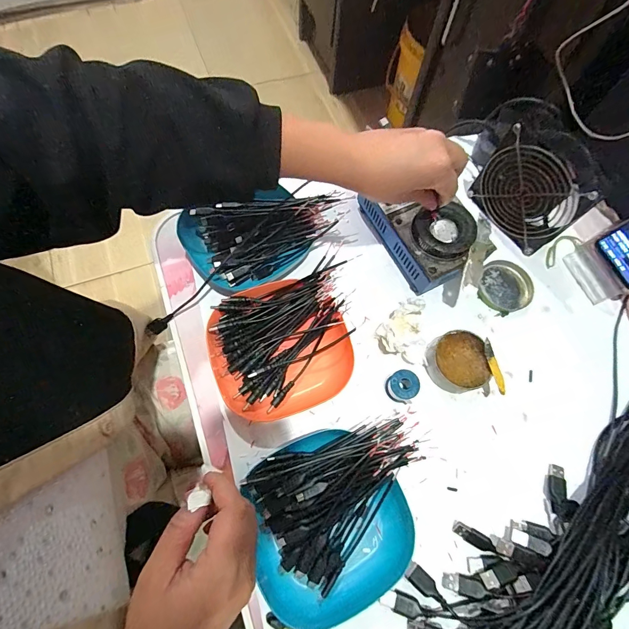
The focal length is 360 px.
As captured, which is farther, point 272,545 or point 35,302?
point 272,545

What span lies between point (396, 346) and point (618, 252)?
11.56 inches

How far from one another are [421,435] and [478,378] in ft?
0.316

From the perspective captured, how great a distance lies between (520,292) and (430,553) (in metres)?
0.303

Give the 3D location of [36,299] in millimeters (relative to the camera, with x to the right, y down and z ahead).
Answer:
(-216, -11, 281)

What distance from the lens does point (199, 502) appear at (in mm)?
255

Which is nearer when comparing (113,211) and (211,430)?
(113,211)

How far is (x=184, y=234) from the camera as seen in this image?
0.420 m

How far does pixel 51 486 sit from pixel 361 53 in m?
1.335

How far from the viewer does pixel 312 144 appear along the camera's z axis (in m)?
0.300

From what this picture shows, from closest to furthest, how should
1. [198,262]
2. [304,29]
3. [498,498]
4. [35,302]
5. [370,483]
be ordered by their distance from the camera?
[35,302] → [370,483] → [498,498] → [198,262] → [304,29]

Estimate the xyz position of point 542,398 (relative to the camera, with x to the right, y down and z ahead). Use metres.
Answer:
(0.248, 0.092, 0.393)

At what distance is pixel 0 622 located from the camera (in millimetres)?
186

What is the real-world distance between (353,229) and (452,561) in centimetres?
36.5

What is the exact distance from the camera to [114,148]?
25.6 centimetres

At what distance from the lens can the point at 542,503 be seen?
35.7cm

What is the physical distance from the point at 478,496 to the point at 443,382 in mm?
113

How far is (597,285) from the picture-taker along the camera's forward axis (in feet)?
1.453

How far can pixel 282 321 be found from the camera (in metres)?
0.380

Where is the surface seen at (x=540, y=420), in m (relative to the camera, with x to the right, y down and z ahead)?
(0.240, 0.113, 0.385)

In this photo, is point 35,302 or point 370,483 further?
point 370,483

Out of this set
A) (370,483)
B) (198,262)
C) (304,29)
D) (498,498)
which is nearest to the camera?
(370,483)

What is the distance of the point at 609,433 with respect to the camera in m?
0.381
